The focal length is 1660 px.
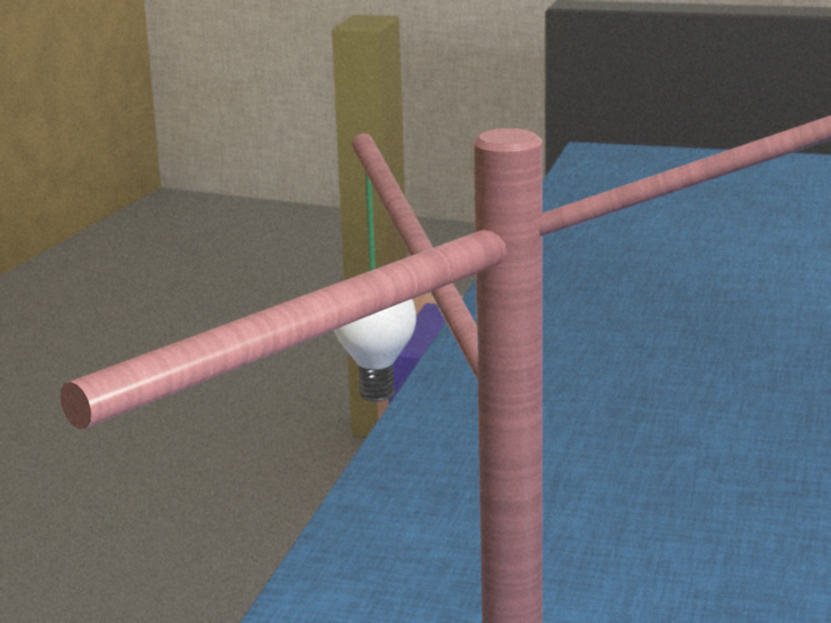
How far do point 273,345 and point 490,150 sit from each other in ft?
0.38

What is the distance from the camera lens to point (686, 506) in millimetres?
1091

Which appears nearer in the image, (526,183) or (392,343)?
(526,183)

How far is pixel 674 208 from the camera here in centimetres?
165.8

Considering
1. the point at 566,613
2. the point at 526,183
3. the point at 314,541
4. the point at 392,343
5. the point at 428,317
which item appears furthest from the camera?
the point at 428,317

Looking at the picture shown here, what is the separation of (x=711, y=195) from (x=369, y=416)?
4.373 feet

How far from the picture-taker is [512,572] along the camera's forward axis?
0.62 meters

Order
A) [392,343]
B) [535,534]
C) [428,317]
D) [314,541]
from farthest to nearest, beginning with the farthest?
[428,317]
[314,541]
[392,343]
[535,534]

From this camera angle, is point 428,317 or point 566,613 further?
point 428,317

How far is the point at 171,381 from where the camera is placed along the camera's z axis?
1.520ft

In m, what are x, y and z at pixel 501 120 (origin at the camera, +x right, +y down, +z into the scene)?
(0.203, -0.449, 3.896)

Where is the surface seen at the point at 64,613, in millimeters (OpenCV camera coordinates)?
(-518, 445, 2444)

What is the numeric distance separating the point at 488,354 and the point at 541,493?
63mm

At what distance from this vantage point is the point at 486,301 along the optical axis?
0.58m

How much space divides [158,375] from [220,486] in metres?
2.37

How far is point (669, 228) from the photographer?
1603 mm

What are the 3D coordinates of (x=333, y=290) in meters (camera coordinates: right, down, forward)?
(-0.025, -0.007, 0.514)

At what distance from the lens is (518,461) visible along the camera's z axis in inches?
23.68

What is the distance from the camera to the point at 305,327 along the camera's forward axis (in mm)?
501

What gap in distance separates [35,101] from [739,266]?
2631 mm

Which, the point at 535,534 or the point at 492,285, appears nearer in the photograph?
the point at 492,285

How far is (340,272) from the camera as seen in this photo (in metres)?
3.73

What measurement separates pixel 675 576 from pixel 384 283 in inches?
21.26
